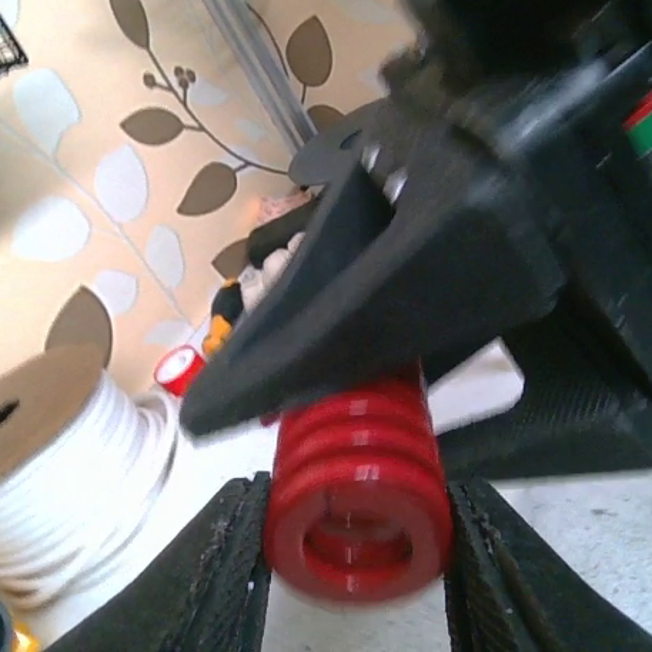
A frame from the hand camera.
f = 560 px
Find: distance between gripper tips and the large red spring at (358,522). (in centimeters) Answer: 0.4 centimeters.
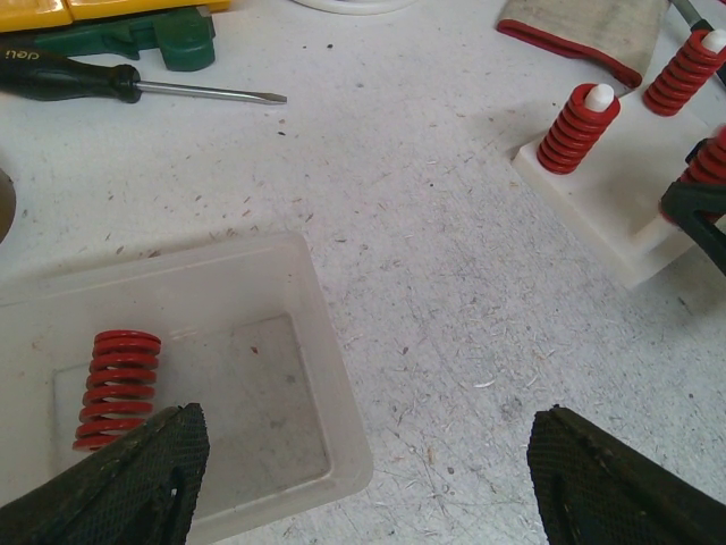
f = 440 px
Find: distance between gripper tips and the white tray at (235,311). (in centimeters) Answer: 17.0 centimeters.
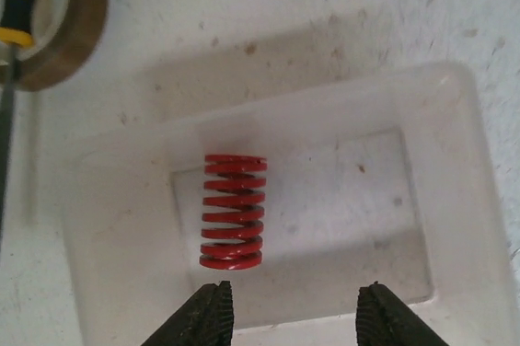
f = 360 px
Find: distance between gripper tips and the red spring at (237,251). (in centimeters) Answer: 6.8 centimeters.
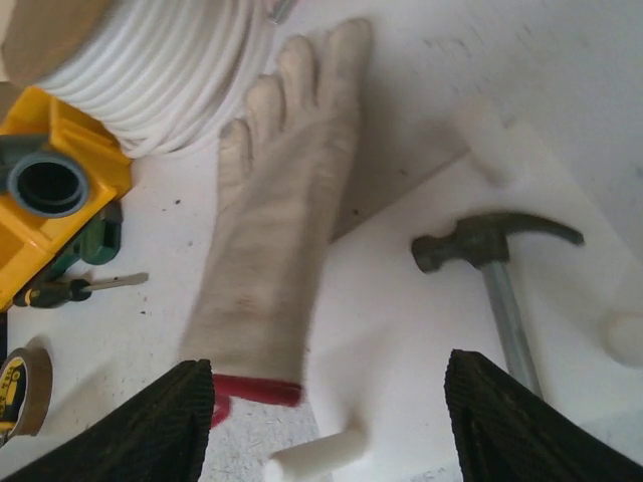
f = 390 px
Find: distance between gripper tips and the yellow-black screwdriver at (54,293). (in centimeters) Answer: 40.5 centimeters.
